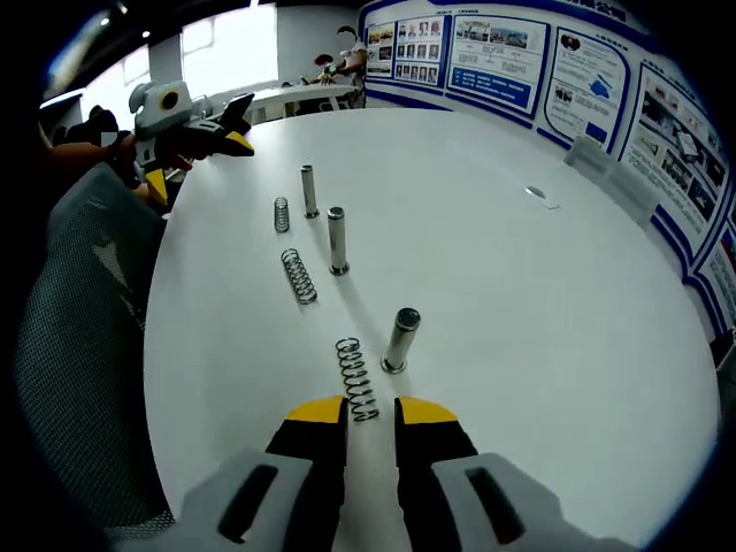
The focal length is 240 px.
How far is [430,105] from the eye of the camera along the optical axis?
7.779ft

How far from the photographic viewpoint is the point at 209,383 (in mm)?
130

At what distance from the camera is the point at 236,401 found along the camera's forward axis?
12.6cm

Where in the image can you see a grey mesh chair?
[82,345]

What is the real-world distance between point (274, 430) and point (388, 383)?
0.078m

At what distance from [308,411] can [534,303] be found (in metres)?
0.206

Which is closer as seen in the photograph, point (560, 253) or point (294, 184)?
point (560, 253)

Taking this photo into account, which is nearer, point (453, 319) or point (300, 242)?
point (453, 319)

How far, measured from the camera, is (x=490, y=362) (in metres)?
0.153

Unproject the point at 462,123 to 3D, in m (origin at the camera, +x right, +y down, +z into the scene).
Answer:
(0.321, -0.571, 0.683)

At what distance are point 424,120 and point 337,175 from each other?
529 millimetres

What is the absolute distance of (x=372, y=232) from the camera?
0.775 feet

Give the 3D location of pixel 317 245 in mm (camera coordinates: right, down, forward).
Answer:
(-51, -36, 221)

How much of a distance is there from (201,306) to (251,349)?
0.069 m

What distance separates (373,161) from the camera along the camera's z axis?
0.356 meters

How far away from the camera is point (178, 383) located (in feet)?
0.411

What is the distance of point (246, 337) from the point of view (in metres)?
0.157
